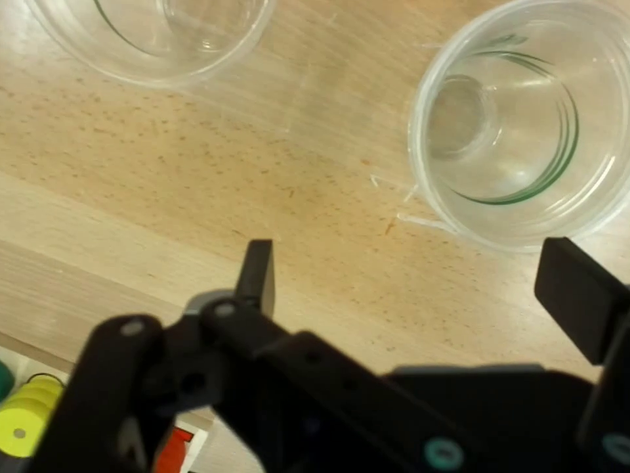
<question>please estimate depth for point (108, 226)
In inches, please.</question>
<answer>About 12.2 in</answer>
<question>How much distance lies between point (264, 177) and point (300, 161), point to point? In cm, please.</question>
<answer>About 2.4 cm</answer>
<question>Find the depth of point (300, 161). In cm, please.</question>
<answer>About 29.9 cm</answer>
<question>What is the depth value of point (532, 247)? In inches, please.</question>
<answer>About 7.6 in</answer>
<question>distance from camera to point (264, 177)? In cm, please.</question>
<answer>About 30.1 cm</answer>
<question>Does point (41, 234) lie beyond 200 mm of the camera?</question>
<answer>Yes</answer>
